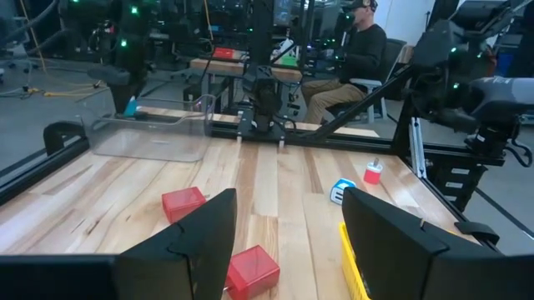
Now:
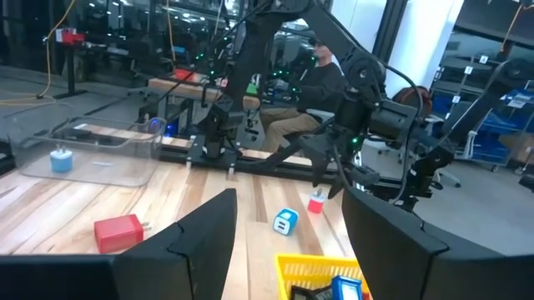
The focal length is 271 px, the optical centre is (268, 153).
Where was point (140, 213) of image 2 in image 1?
[201, 186]
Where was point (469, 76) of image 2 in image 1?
out of view
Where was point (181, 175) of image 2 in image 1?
[233, 150]
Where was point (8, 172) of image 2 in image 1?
[84, 153]
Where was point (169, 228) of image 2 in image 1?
on the gripper
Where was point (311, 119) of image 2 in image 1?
[355, 89]
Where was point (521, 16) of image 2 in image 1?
out of view
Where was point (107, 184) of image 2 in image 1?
[167, 160]
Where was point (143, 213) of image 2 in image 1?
[203, 186]
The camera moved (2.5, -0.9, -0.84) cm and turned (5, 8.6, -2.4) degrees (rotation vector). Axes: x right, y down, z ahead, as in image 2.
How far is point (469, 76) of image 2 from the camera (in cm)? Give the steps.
Match in image 1: out of view, so can't triangulate
Depth by eye ~ 441.9 cm
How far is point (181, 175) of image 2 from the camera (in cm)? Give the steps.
Match in image 1: (233, 150)
Lens distortion: small
Without the rotation = (233, 150) rotated by (-5, -8.6, 2.4) degrees = (190, 172)
Parallax in x = 190 - 181 = 9 px, too small to triangulate
Depth by eye ~ 63.3 cm
